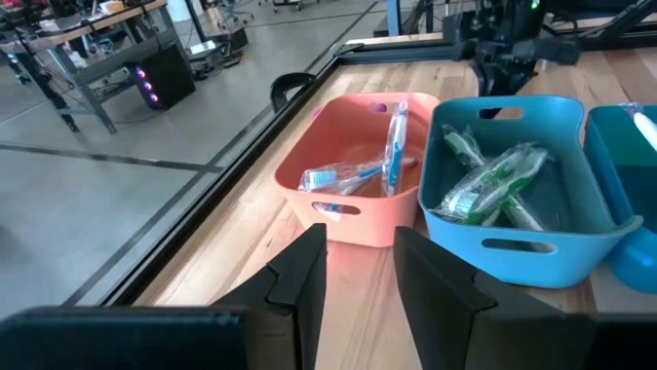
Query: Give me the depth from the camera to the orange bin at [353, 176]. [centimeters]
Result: 35.1
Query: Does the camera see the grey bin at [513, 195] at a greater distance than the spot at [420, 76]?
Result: no
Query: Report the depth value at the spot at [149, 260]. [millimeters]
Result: 374
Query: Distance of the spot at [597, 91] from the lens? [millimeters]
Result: 487
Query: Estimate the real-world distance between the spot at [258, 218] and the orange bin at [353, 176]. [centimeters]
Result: 14.1
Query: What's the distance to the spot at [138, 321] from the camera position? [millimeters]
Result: 34
